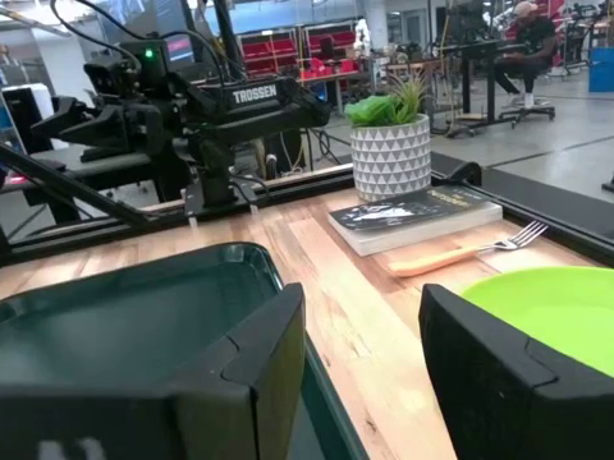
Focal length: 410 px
**What left/right and up/down correction puts the plate at (601, 320) dead ahead of the jaws?**
right: 9 in; down: 6 in

